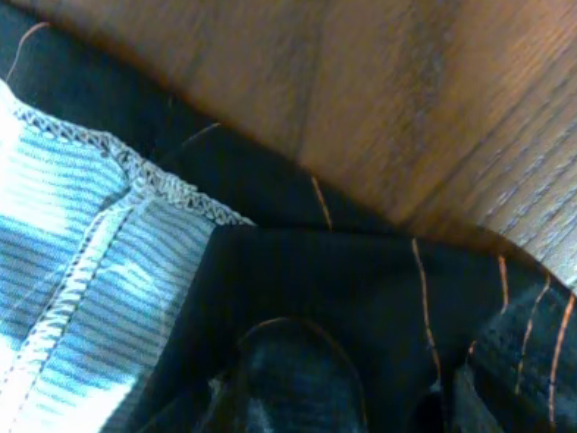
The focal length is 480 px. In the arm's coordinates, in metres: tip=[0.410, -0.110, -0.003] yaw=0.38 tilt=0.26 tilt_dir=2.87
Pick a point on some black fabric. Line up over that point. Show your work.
Black fabric: pixel (410, 348)
Spot straight below the gripper: (341, 388)
Gap right in the picture ~ 0.014 m
Gap up in the picture ~ 0.011 m
Picture right, in the arm's axes = (cos(yaw), sin(yaw)) = (cos(0.38), sin(0.38)) = (0.929, 0.371)
Picture up, in the arm's axes = (-sin(yaw), cos(yaw)) = (-0.371, 0.929)
Move = gap right * picture right + gap up * picture up = 0.014 * (0.929, 0.371) + 0.011 * (-0.371, 0.929) = (0.009, 0.015) m
Target = tip + move = (0.410, -0.110) + (0.009, 0.015) = (0.419, -0.095) m
Length of the move = sqrt(0.009**2 + 0.015**2) = 0.017 m
Lined up before moving (within 0.02 m)? 0.017 < 0.02, so yes
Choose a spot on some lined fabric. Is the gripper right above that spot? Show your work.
Lined fabric: pixel (44, 235)
Spot straight below the gripper: (341, 388)
Gap right in the picture ~ -0.065 m
Gap up in the picture ~ 0.027 m
Picture right, in the arm's axes = (cos(yaw), sin(yaw)) = (cos(0.38), sin(0.38)) = (0.929, 0.371)
Picture up, in the arm's axes = (-sin(yaw), cos(yaw)) = (-0.371, 0.929)
Move = gap right * picture right + gap up * picture up = -0.065 * (0.929, 0.371) + 0.027 * (-0.371, 0.929) = (-0.070, 0.001) m
Target = tip + move = (0.410, -0.110) + (-0.070, 0.001) = (0.340, -0.109) m
Length of the move = sqrt((-0.070)**2 + 0.001**2) = 0.070 m
Lined up (within 0.02 m)? 0.070 >= 0.02, so no
